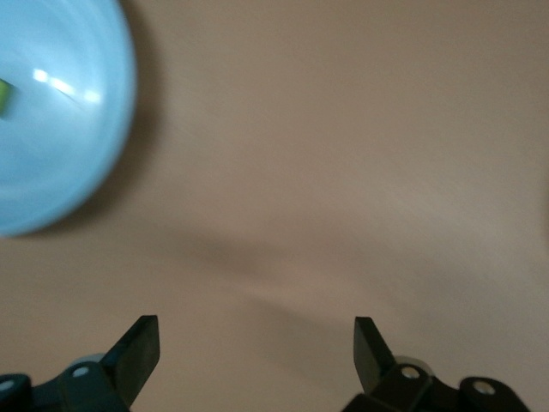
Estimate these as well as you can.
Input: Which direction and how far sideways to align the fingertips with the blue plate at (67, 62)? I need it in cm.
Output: left by 12.6 cm
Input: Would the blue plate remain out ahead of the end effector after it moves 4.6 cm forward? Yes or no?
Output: yes
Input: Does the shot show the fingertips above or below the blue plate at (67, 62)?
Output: below
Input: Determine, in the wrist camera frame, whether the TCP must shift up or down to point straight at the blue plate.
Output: up
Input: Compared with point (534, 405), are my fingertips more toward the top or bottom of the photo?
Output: top
